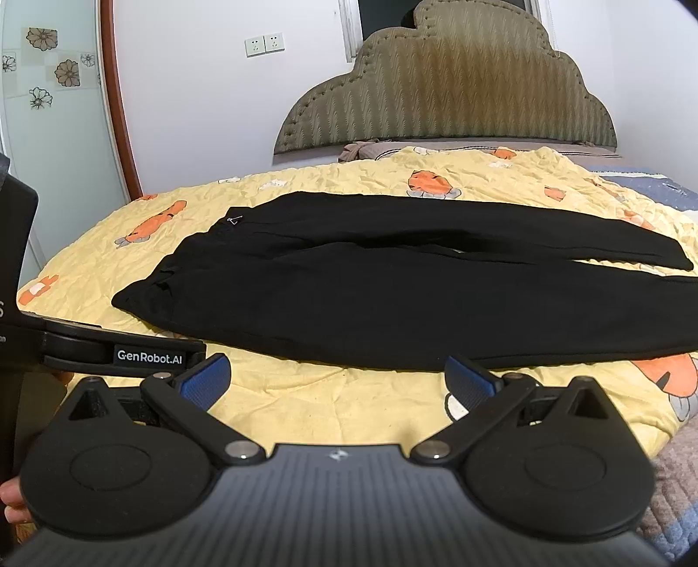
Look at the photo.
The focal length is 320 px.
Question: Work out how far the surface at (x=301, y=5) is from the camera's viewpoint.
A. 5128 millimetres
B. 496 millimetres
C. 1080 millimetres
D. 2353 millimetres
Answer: C.

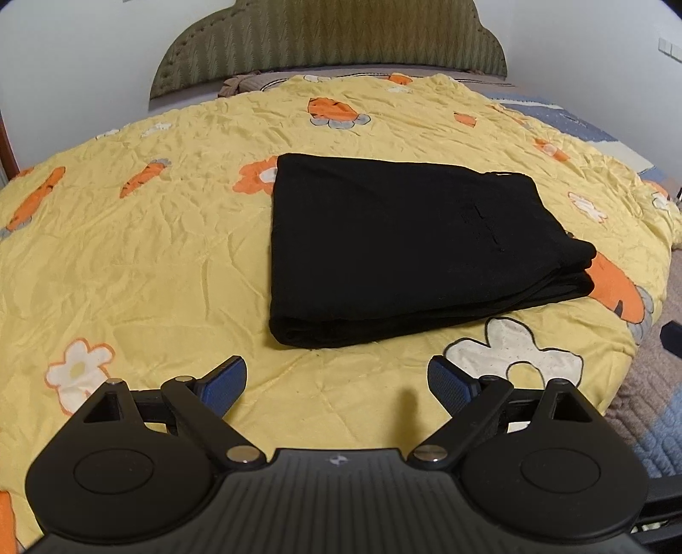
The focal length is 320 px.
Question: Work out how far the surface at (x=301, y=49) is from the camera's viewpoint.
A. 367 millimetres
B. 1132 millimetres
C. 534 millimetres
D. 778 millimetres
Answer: B.

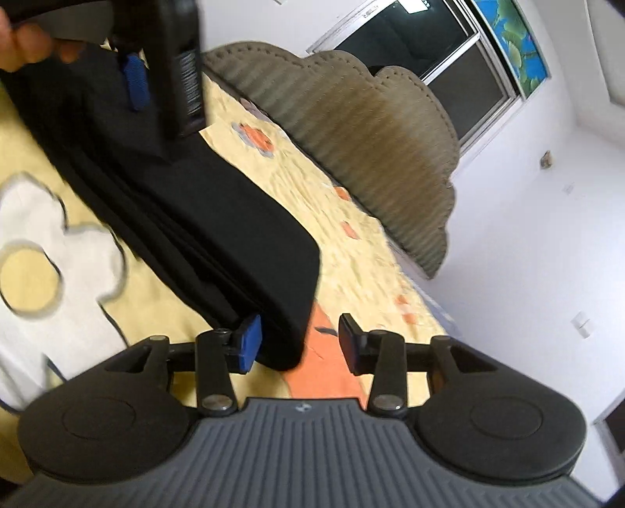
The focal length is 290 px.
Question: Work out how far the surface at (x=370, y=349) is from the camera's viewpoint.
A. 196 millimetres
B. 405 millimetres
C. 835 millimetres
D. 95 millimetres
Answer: D.

